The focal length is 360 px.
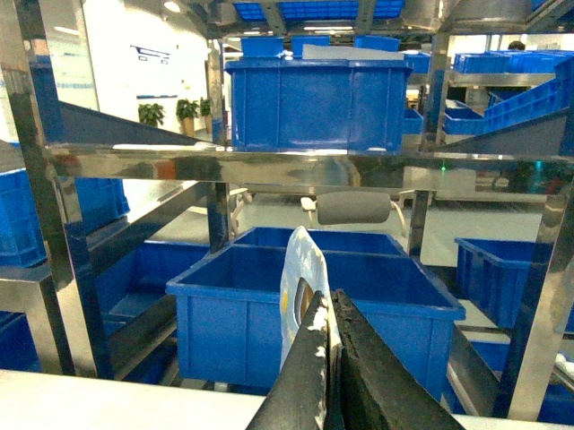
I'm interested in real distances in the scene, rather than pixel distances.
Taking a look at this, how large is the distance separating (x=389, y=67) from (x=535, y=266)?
406 millimetres

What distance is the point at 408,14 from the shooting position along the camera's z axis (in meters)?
0.94

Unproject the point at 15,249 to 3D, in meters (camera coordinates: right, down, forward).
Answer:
(-0.448, 0.041, 0.567)

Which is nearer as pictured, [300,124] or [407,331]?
[407,331]

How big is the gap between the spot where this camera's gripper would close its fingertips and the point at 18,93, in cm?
49.3

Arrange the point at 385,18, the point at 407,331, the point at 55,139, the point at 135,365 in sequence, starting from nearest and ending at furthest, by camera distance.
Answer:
the point at 55,139, the point at 407,331, the point at 135,365, the point at 385,18

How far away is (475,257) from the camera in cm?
103.5

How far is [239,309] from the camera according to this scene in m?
0.58

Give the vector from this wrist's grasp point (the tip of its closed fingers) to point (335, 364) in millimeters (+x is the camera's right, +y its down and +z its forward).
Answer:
(0, 9, -20)

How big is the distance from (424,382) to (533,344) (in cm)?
18.5

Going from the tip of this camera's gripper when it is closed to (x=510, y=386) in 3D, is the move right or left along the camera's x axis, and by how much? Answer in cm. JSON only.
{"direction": "right", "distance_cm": 27.9}

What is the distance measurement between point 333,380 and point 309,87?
663 mm

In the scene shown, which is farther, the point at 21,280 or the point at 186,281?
the point at 186,281

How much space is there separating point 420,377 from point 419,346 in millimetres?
57

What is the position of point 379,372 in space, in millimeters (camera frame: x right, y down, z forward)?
(16, 29, 69)

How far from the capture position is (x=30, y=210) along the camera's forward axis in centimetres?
57.8

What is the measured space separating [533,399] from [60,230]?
2.216ft

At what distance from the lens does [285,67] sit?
66.8 centimetres

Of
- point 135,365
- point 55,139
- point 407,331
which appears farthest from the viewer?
point 135,365

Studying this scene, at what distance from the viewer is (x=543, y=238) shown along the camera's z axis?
1.383 feet

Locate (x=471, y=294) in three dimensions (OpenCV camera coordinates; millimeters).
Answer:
(512, 210, 1066)

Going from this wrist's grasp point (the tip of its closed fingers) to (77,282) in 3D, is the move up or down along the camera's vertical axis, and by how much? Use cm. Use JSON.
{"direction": "down", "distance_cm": 6.2}

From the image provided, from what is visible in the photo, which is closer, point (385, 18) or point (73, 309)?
point (73, 309)

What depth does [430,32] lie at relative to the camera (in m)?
0.97

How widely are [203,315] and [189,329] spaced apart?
0.04 meters

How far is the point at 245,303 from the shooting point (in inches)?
22.65

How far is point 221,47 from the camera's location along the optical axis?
1056mm
